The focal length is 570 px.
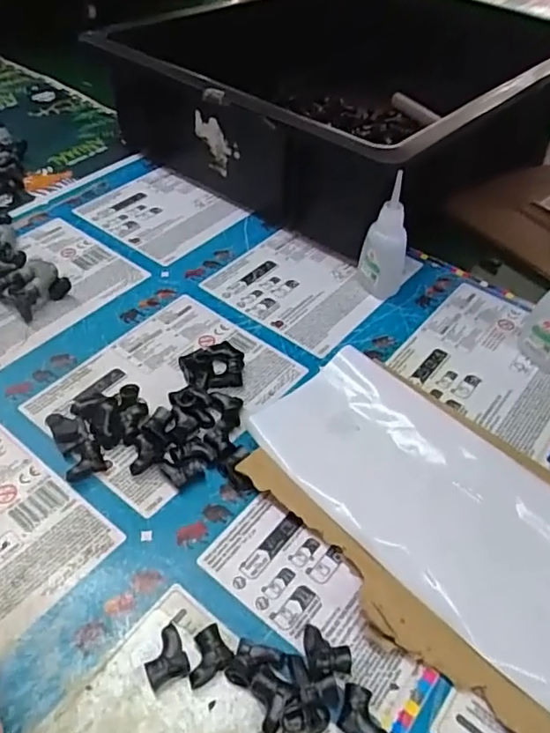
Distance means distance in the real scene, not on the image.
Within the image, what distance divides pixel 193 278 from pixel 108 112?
0.287 meters

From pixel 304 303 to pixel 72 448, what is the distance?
7.10 inches

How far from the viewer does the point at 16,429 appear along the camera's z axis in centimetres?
31.8

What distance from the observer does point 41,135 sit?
54.7 cm

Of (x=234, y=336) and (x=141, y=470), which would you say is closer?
(x=141, y=470)

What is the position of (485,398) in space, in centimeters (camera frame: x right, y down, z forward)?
(12.6, 1.9, 34.3)

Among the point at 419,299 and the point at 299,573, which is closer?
the point at 299,573

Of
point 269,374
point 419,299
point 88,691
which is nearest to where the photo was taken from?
point 88,691

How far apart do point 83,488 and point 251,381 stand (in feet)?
0.369

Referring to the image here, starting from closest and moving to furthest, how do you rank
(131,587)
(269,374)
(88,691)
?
(88,691)
(131,587)
(269,374)

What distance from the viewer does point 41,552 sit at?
0.269 m

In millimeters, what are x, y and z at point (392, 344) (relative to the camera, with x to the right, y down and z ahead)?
(77, -15, 373)

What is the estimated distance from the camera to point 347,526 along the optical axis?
27.6 cm

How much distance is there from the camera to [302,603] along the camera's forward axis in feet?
0.846

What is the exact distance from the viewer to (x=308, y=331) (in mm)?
379

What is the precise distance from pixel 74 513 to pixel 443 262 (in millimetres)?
309

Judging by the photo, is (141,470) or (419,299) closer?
(141,470)

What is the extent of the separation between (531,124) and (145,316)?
420mm

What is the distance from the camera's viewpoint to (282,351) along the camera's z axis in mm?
365

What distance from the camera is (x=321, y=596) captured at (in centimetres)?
26.0

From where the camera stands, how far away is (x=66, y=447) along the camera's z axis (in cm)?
30.4

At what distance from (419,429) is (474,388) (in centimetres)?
6.0

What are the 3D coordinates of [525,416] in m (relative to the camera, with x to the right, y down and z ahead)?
(0.146, 0.029, 0.334)
